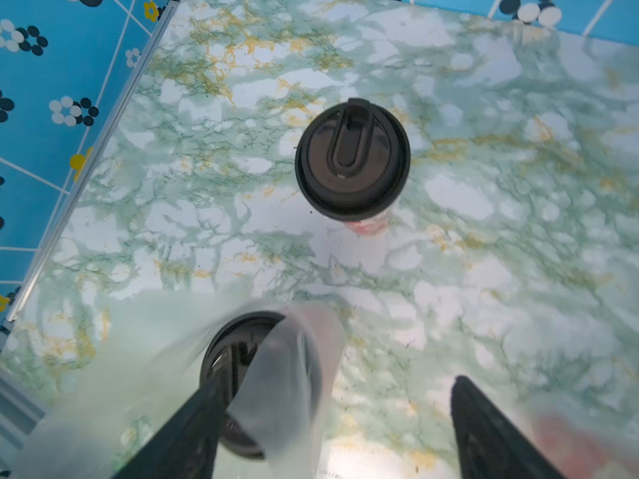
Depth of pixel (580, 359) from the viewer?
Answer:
About 31.3 centimeters from the camera.
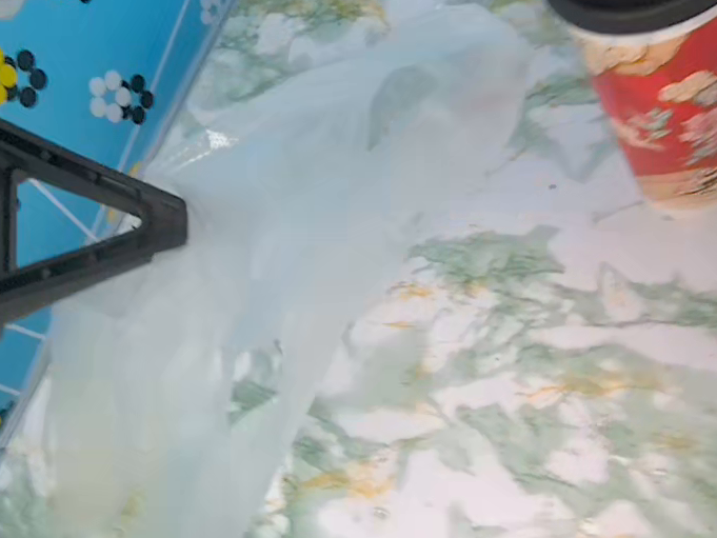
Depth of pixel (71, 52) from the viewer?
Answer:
About 63.1 centimeters from the camera.
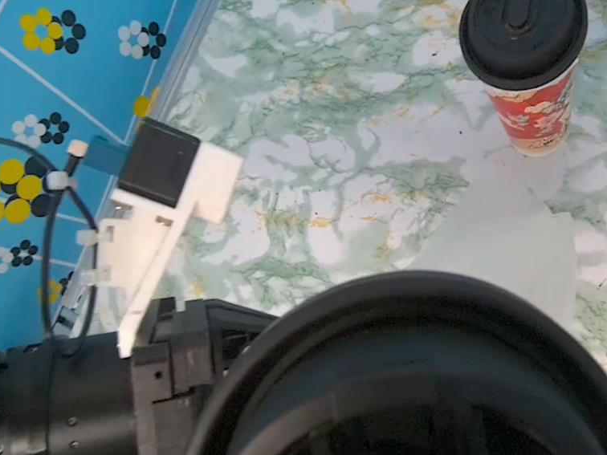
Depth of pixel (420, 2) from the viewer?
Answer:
About 58.6 centimeters from the camera.
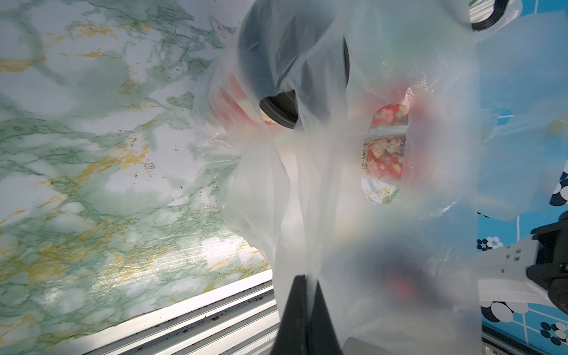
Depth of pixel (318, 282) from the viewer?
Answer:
About 8.7 centimeters from the camera.
